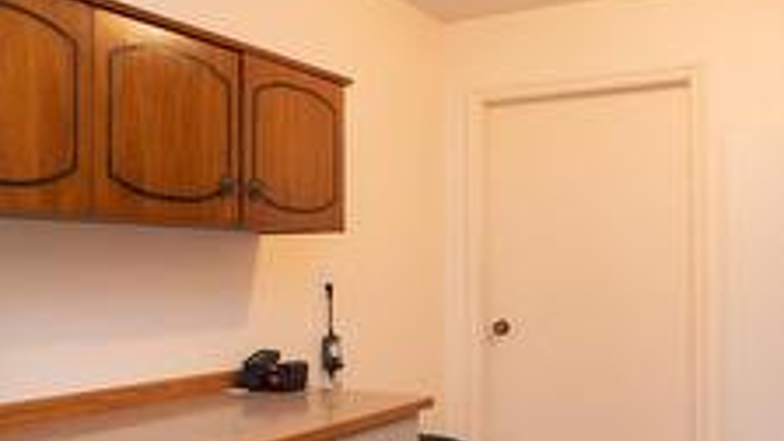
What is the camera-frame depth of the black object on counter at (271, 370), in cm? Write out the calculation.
Edge pixels: (234, 374), (309, 376)
Actual size across the view ~ 23.0 cm
Size in pixels = sqrt((309 - 234)**2 + (376 - 374)**2) = 75 px
Focal length ~ 850 px
Depth = focal length * actual size / size in pixels = 850 * 23.0 / 75 = 260.7 cm
